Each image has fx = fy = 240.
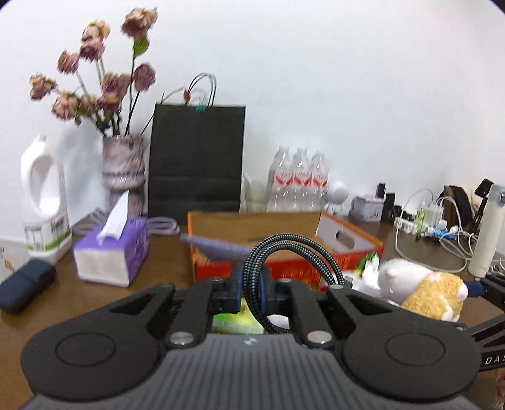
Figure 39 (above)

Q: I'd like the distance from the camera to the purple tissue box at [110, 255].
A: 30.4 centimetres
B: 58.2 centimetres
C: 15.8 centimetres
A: A: 30.4 centimetres
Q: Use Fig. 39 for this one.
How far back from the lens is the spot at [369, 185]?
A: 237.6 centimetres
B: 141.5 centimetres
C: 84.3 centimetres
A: C: 84.3 centimetres
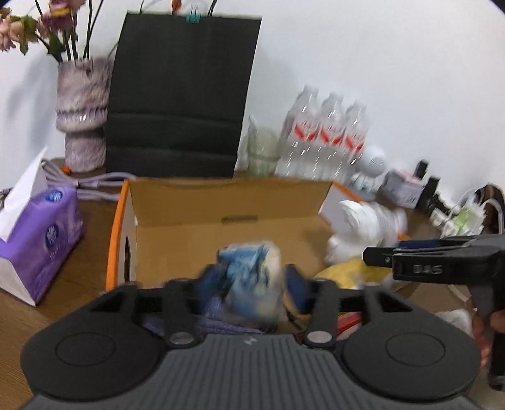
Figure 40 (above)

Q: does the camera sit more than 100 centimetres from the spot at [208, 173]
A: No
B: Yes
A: A: No
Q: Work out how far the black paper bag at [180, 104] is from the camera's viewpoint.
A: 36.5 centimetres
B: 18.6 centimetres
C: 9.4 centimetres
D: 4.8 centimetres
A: A: 36.5 centimetres
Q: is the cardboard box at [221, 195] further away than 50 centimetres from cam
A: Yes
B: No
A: B: No
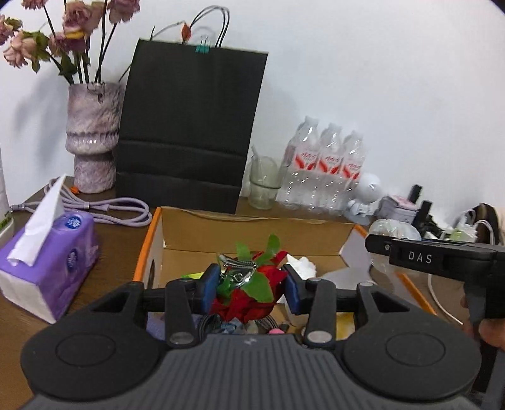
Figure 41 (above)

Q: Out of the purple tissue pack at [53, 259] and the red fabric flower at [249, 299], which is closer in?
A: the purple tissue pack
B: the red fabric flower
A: B: the red fabric flower
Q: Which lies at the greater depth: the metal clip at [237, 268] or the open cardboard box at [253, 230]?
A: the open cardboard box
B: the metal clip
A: A: the open cardboard box
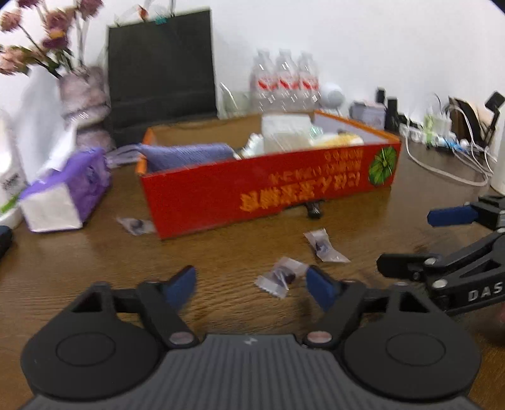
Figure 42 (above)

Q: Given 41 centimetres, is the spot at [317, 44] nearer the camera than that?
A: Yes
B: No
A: B: No
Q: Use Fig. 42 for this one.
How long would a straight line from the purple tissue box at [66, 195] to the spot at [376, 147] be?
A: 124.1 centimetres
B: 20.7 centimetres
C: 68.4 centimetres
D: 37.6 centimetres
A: D: 37.6 centimetres
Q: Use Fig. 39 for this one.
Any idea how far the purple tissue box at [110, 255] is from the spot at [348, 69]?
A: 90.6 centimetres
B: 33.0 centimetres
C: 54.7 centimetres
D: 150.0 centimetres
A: A: 90.6 centimetres
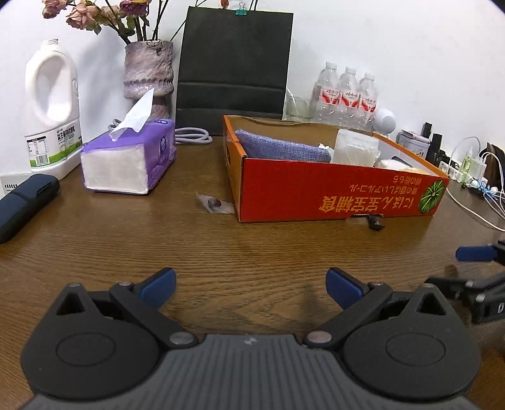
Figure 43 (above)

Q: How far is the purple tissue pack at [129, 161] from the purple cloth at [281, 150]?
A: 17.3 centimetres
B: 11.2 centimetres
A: A: 17.3 centimetres
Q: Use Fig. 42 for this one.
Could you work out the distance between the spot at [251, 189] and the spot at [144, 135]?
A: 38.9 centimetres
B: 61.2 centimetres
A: A: 38.9 centimetres
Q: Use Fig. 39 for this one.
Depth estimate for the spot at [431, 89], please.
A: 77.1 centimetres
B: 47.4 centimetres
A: A: 77.1 centimetres
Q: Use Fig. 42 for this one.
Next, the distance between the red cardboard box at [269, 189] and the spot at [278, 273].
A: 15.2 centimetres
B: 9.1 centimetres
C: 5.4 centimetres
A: B: 9.1 centimetres
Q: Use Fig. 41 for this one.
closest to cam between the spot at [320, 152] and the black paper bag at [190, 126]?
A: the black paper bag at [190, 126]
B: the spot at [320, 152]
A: A: the black paper bag at [190, 126]
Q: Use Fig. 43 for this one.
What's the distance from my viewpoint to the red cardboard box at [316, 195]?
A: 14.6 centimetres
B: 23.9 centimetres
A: B: 23.9 centimetres
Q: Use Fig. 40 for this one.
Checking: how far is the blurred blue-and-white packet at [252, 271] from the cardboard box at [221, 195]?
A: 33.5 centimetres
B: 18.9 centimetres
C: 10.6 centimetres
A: B: 18.9 centimetres
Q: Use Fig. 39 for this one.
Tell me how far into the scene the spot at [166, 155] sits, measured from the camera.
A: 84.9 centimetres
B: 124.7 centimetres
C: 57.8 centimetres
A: C: 57.8 centimetres
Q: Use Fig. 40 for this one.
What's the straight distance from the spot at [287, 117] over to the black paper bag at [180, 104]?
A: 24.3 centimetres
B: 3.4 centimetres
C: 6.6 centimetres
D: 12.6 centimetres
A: A: 24.3 centimetres
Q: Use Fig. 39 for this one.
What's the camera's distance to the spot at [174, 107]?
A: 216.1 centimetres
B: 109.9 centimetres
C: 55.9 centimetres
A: C: 55.9 centimetres
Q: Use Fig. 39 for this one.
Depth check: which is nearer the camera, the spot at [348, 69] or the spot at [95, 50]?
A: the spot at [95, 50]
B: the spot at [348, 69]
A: A: the spot at [95, 50]
